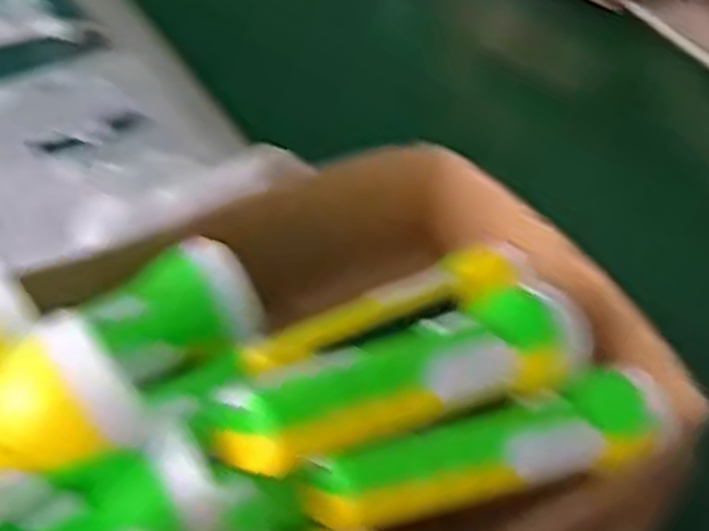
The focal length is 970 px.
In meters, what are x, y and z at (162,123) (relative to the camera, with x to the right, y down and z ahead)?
(-0.137, -0.098, 0.715)

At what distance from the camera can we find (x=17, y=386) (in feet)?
1.047

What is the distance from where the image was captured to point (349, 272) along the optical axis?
504 millimetres

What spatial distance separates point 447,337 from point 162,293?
128mm

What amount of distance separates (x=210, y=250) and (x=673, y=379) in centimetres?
21.7

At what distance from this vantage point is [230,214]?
46.8 centimetres

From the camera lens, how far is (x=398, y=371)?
376mm

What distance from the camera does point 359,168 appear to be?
19.46 inches

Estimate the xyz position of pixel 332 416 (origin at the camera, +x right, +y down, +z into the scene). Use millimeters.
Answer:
(-8, 57, 354)

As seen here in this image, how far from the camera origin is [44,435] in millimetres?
316

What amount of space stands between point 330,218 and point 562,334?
136 mm

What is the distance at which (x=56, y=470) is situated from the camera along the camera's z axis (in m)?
0.320

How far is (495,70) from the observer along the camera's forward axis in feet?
3.529

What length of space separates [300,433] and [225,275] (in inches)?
4.84

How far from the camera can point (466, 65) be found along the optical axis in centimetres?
110.5

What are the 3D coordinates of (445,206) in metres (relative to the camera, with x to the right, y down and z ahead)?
(0.048, -0.029, 0.513)

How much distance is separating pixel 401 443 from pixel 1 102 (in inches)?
17.86
